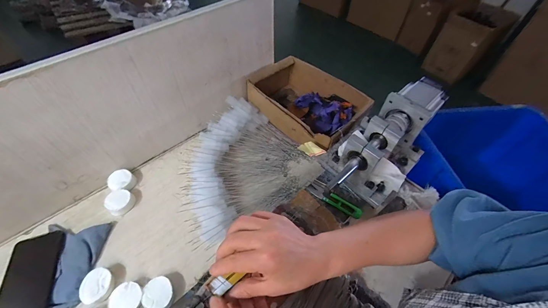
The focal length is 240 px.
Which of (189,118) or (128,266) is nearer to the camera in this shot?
(128,266)

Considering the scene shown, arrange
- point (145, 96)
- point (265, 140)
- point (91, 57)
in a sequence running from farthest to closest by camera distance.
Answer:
1. point (265, 140)
2. point (145, 96)
3. point (91, 57)

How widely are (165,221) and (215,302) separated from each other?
0.277 metres

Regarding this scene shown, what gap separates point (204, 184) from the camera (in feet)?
1.587

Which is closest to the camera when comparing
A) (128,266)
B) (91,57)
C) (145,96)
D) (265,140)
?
(91,57)

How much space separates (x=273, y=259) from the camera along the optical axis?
0.846 feet

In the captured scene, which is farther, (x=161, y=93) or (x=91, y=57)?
(x=161, y=93)

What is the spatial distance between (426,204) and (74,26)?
2.860m

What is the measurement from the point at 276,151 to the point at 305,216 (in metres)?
0.194

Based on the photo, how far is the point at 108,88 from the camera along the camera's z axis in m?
0.431

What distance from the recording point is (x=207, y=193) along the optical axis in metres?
0.477

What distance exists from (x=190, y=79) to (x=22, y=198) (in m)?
0.375

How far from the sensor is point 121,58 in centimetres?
41.2

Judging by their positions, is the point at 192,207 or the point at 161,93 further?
the point at 161,93

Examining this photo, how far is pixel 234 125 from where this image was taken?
0.580 metres

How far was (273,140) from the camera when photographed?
1.976ft

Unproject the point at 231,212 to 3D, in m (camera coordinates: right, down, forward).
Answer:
(-0.082, 0.112, 0.470)

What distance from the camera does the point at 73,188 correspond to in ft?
1.604

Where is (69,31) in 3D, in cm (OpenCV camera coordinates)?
(-173.2, -103.5, 206.2)

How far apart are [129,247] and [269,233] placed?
0.336 m

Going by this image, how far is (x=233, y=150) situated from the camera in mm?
574

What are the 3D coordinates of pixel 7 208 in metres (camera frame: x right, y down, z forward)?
(-0.467, 0.095, 0.427)

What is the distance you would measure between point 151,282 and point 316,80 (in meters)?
0.605
